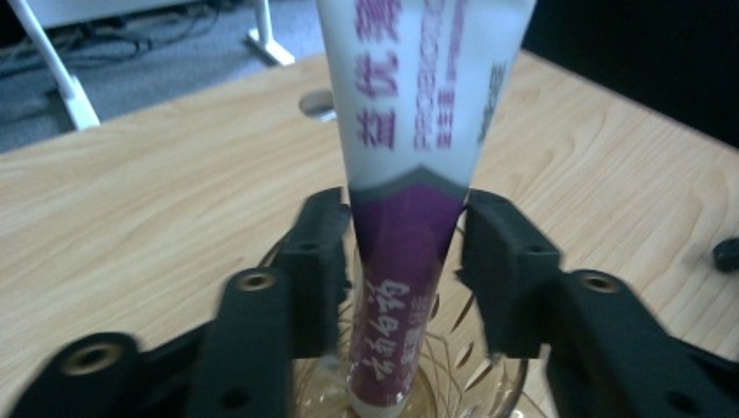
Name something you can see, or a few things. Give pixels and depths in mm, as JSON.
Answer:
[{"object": "toothpaste tube", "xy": [419, 138], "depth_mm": 76}]

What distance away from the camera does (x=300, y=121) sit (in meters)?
0.327

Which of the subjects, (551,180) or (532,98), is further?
(532,98)

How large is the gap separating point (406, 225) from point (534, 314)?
32mm

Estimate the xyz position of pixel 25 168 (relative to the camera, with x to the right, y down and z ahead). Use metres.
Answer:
(-0.249, -0.030, 0.271)

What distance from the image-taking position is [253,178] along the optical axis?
27.7 cm

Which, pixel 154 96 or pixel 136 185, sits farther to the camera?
pixel 154 96

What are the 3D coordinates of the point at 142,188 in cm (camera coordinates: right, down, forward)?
(-16.0, -1.4, 26.4)

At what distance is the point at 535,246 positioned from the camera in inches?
3.00

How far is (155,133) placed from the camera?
30.6cm

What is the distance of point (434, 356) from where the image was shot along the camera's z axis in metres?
0.195

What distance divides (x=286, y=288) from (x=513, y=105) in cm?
34.8

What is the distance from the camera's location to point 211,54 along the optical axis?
5.379 ft

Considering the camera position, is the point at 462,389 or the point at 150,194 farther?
the point at 150,194

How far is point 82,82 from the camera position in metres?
1.437

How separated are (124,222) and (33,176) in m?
0.088

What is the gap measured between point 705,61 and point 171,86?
1.638 metres

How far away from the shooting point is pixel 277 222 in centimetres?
25.1
